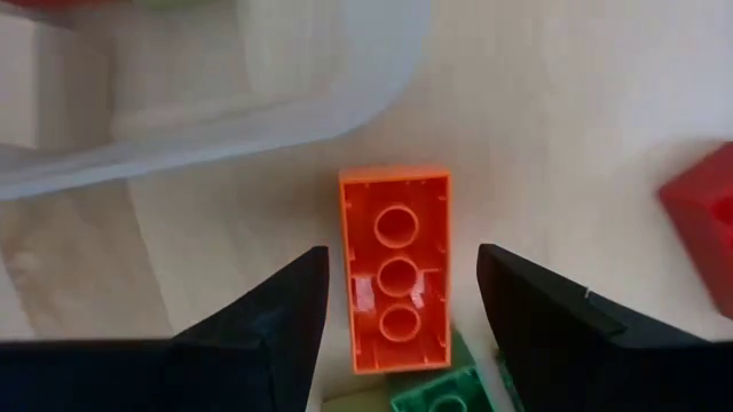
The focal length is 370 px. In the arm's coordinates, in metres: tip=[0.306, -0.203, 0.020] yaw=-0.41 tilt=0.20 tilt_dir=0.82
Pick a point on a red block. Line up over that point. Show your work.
Red block: pixel (700, 234)
Going straight down, the gripper lands at: (399, 265)
Offset right in the image ~ 0.108 m
Offset up in the image ~ 0.005 m
Image right, in the arm's axes = (cos(yaw), sin(yaw)) = (cos(-0.41), sin(-0.41)) = (0.917, -0.399)
Image up, in the arm's axes = (-sin(yaw), cos(yaw)) = (0.399, 0.917)
Move = offset right * image right + offset up * image up = 0.108 * (0.917, -0.399) + 0.005 * (0.399, 0.917) = (0.101, -0.039) m
Target = tip + move = (0.306, -0.203) + (0.101, -0.039) = (0.407, -0.242) m
Length of the move = sqrt(0.101**2 + (-0.039)**2) = 0.108 m
Lined up before moving (within 0.02 m)? 0.108 >= 0.02, so no
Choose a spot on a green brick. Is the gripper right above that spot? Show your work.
Green brick: pixel (441, 388)
Going straight down, the gripper lands at: (399, 265)
Offset right in the image ~ 0.016 m
Offset up in the image ~ -0.047 m
Image right, in the arm's axes = (cos(yaw), sin(yaw)) = (cos(-0.41), sin(-0.41)) = (0.917, -0.399)
Image up, in the arm's axes = (-sin(yaw), cos(yaw)) = (0.399, 0.917)
Move = offset right * image right + offset up * image up = 0.016 * (0.917, -0.399) + (-0.047) * (0.399, 0.917) = (-0.004, -0.049) m
Target = tip + move = (0.306, -0.203) + (-0.004, -0.049) = (0.302, -0.252) m
Length of the move = sqrt((-0.004)**2 + (-0.049)**2) = 0.049 m
Lined up (within 0.02 m)? 0.049 >= 0.02, so no
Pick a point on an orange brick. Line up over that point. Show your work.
Orange brick: pixel (394, 271)
Going straight down, the gripper lands at: (399, 265)
Offset right in the image ~ -0.001 m
Offset up in the image ~ -0.003 m
Image right, in the arm's axes = (cos(yaw), sin(yaw)) = (cos(-0.41), sin(-0.41)) = (0.917, -0.399)
Image up, in the arm's axes = (-sin(yaw), cos(yaw)) = (0.399, 0.917)
Move = offset right * image right + offset up * image up = -0.001 * (0.917, -0.399) + (-0.003) * (0.399, 0.917) = (-0.002, -0.002) m
Target = tip + move = (0.306, -0.203) + (-0.002, -0.002) = (0.304, -0.205) m
Length of the move = sqrt((-0.002)**2 + (-0.002)**2) = 0.003 m
Lined up before moving (within 0.02 m)? 0.003 < 0.02, so yes
